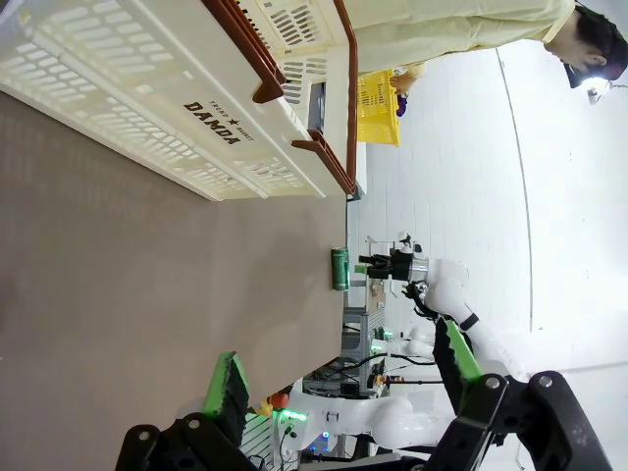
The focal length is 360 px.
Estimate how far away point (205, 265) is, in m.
0.474
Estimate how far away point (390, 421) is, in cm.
87.1
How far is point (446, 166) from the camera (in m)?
4.247
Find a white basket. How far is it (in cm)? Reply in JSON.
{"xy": [133, 73], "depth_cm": 19.3}
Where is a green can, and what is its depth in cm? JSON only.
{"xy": [339, 254], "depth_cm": 110.1}
